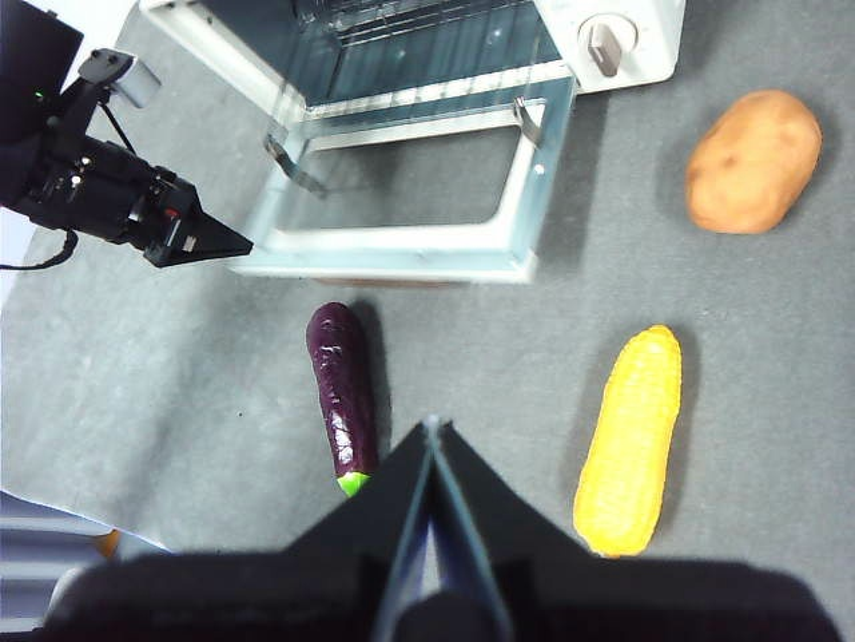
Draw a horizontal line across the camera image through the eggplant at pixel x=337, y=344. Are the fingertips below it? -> yes
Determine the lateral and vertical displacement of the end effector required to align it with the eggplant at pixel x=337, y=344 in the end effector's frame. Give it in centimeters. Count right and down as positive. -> (-7.7, +11.4)
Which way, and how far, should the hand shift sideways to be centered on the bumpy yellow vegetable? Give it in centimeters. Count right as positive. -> +9.8
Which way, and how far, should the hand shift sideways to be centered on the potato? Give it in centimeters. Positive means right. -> +17.5
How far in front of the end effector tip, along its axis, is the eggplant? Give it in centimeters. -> 31.1
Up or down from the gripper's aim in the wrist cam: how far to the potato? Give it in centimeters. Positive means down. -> -3.1
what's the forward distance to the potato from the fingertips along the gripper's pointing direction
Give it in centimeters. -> 22.9
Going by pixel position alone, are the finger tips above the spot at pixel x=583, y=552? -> yes
